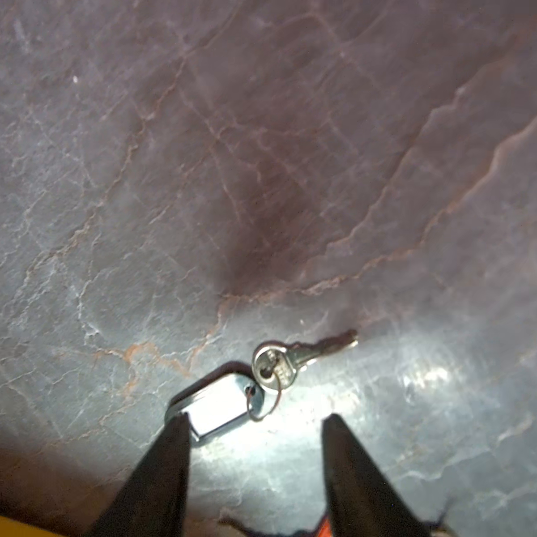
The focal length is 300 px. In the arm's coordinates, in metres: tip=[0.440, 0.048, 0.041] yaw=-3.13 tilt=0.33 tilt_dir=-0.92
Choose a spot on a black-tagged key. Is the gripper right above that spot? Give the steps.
Black-tagged key: at (264, 372)
Spot straight below the gripper: (267, 383)
Error right in the picture ≈ -0.002 m
Error up in the picture ≈ 0.004 m
Picture right, in the arm's axes = (cos(yaw), sin(yaw)) = (cos(-3.13), sin(-3.13)) = (-1.000, -0.012)
Picture up, in the arm's axes = (-sin(yaw), cos(yaw)) = (0.012, -1.000)
Move = error right · picture right + error up · picture up = -0.002 · (-1.000, -0.012) + 0.004 · (0.012, -1.000) = (0.002, -0.004) m
Target = tip + move = (0.440, 0.048) + (0.002, -0.004) = (0.442, 0.044) m
Length of the move = √(0.002² + (-0.004)²) = 0.004 m
Lined up (within 0.02 m)? 0.004 < 0.02, so yes
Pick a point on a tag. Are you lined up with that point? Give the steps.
Tag: at (217, 413)
Spot straight below the gripper: (267, 383)
Error right in the picture ≈ -0.021 m
Error up in the picture ≈ -0.015 m
Picture right, in the arm's axes = (cos(yaw), sin(yaw)) = (cos(-3.13), sin(-3.13)) = (-1.000, -0.012)
Picture up, in the arm's axes = (-sin(yaw), cos(yaw)) = (0.012, -1.000)
Move = error right · picture right + error up · picture up = -0.021 · (-1.000, -0.012) + (-0.015) · (0.012, -1.000) = (0.021, 0.015) m
Target = tip + move = (0.440, 0.048) + (0.021, 0.015) = (0.461, 0.063) m
Length of the move = √(0.021² + 0.015²) = 0.026 m
Lined up (within 0.02 m)? 0.026 ≥ 0.02, so no
